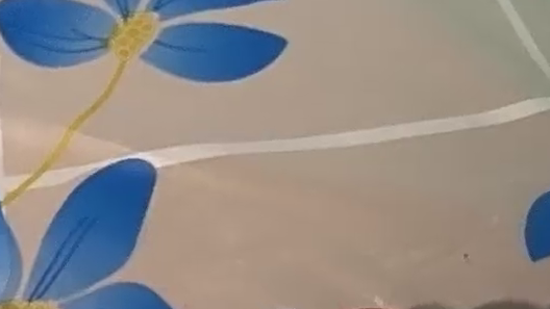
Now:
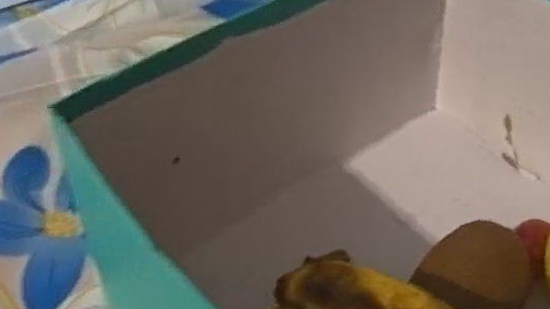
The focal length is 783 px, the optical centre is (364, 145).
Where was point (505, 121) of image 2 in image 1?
out of view
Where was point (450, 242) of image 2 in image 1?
out of view
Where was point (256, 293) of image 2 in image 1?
out of view
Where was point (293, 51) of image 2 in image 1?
out of view
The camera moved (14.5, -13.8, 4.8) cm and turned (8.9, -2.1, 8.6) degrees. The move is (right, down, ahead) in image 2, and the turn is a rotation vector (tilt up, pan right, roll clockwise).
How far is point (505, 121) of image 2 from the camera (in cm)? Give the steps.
Match in image 1: out of view, so can't triangulate
Depth ≈ 39.2 cm
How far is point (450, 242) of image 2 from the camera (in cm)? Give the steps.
Match in image 1: out of view, so can't triangulate
Depth ≈ 31.2 cm
